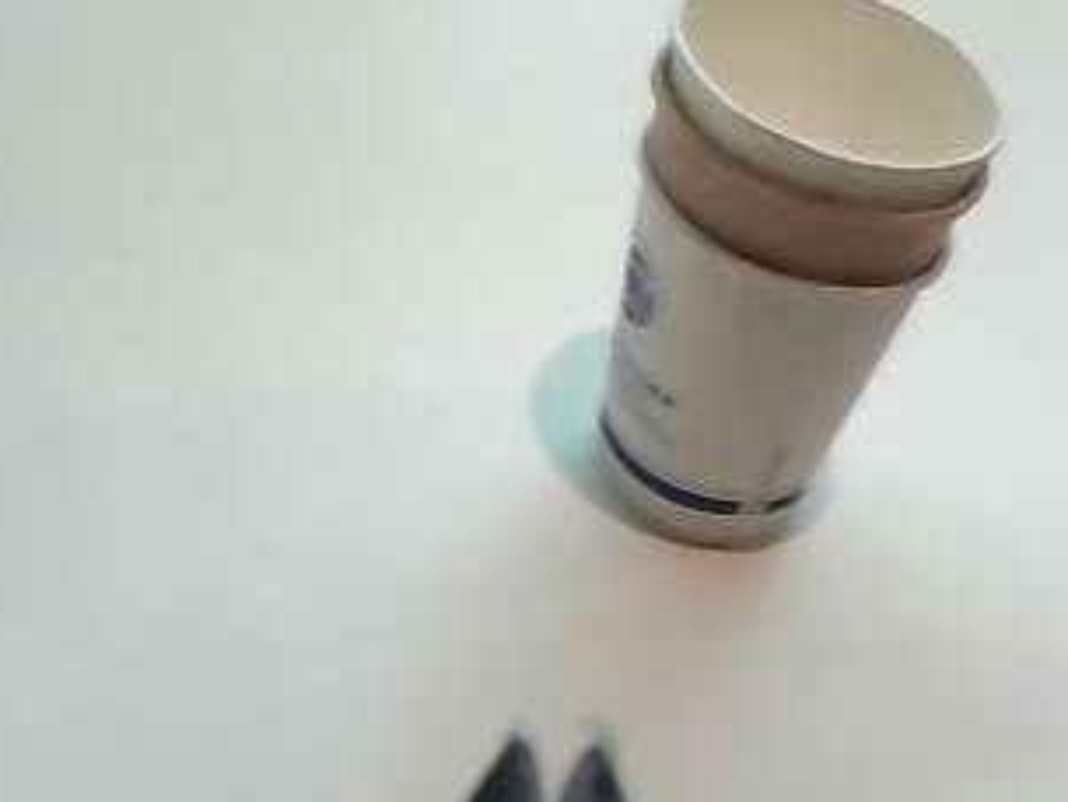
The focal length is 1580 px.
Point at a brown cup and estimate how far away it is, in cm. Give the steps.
Position in the image: (796, 232)
Edges: (644, 135), (947, 245)
Apparent span = sqrt((947 - 644)**2 + (245 - 135)**2) = 322 px
Real span ~ 6.6 cm
Depth = focal length * real span / apparent span = 1580 * 6.6 / 322 = 32.4 cm
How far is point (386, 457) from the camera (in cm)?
36.8
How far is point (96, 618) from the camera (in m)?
0.310
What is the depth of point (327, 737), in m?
0.302
